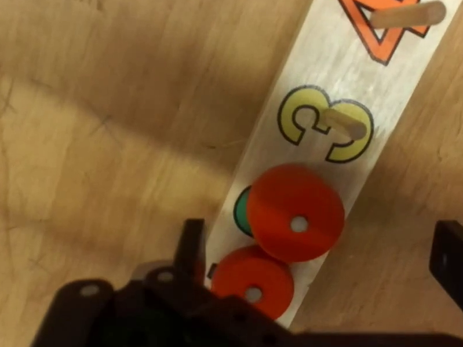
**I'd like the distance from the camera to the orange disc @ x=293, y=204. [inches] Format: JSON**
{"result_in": 6}

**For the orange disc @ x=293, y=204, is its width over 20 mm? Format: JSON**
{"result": true}

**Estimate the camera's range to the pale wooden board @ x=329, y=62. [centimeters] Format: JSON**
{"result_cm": 17}

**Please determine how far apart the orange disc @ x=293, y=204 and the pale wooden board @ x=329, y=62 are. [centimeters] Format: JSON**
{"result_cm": 6}

